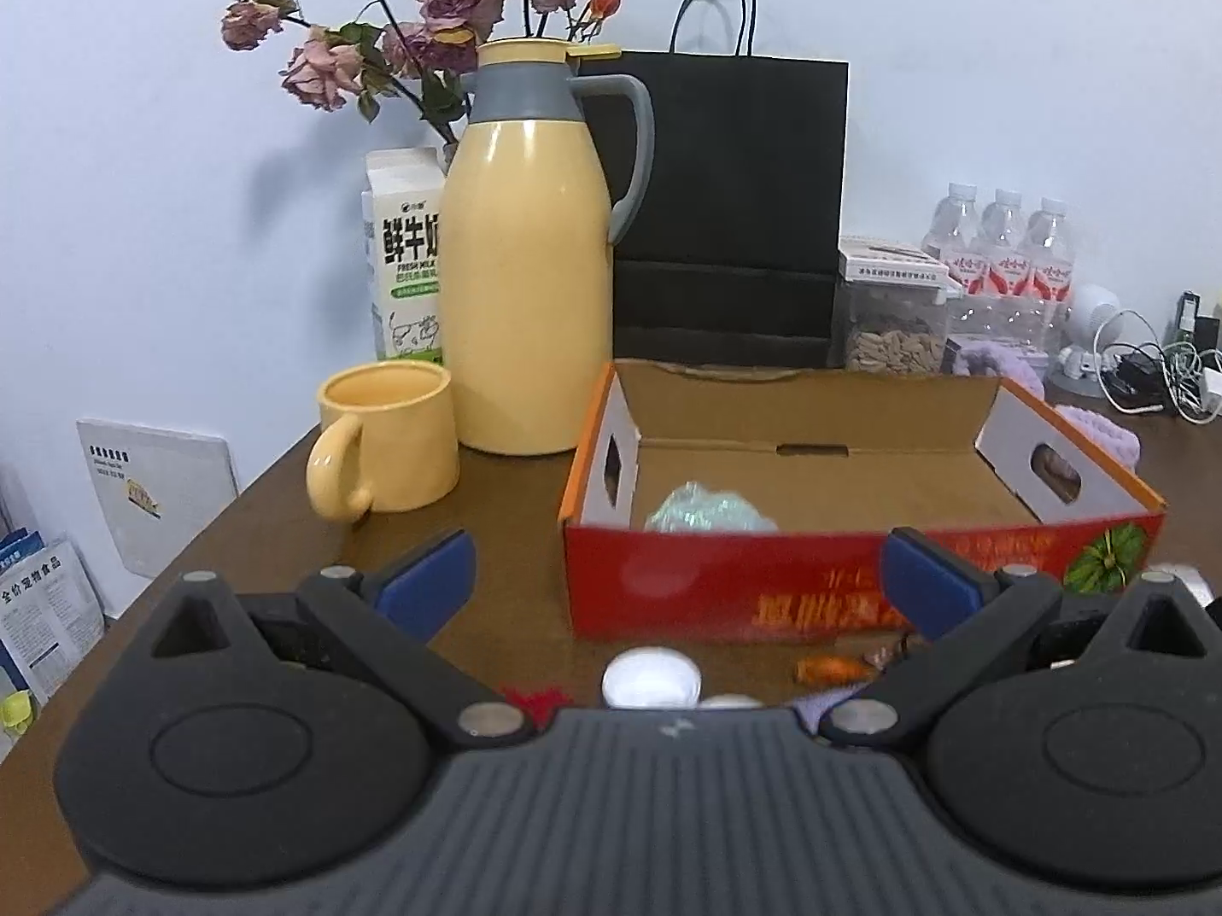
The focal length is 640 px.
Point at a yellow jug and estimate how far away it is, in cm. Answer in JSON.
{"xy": [534, 228], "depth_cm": 42.3}
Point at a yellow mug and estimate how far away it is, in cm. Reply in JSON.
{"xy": [386, 447], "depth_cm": 36.7}
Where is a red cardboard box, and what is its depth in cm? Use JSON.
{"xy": [842, 459], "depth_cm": 48.6}
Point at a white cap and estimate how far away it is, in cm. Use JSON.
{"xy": [647, 674], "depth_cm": 25.1}
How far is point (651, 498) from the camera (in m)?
0.42
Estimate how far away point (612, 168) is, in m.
0.56
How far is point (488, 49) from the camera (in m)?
0.41
